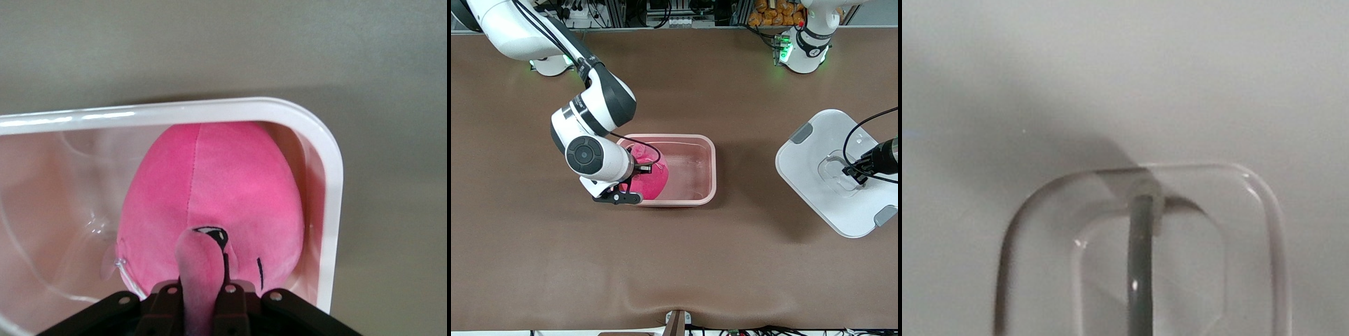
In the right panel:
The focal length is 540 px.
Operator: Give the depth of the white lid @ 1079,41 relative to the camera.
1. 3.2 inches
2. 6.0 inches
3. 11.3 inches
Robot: 2.
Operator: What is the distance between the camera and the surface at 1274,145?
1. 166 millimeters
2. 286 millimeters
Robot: 1.
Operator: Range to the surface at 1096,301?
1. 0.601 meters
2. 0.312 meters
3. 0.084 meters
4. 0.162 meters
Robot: 4.
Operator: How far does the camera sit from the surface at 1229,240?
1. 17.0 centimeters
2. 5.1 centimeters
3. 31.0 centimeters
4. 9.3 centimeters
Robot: 1.
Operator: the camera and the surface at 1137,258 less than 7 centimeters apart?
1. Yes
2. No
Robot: 2.
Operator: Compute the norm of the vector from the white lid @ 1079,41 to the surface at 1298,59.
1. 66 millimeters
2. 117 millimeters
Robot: 1.
